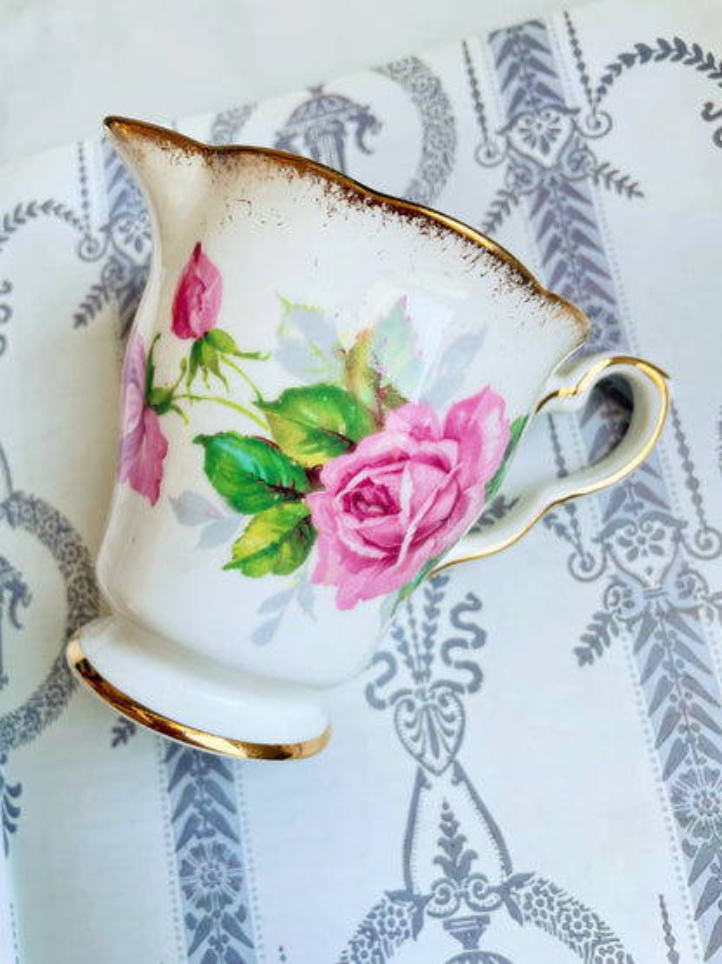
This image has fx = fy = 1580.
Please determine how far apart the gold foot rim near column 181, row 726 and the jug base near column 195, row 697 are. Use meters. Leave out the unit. 0.005
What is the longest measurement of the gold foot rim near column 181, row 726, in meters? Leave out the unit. 0.040
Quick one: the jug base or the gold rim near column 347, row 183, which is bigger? gold rim
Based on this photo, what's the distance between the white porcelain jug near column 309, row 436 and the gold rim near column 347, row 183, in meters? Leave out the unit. 0.035
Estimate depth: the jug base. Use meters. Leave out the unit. 0.240
